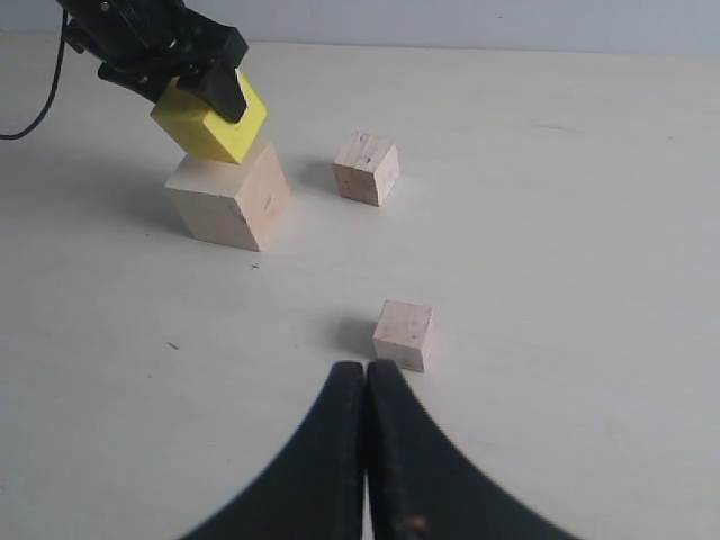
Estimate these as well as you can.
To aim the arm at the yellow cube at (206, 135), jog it twelve centimetres to the left and zero centimetres up.
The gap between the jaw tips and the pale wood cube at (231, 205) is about forty-one centimetres.
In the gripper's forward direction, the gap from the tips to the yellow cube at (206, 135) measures thirty-six centimetres.
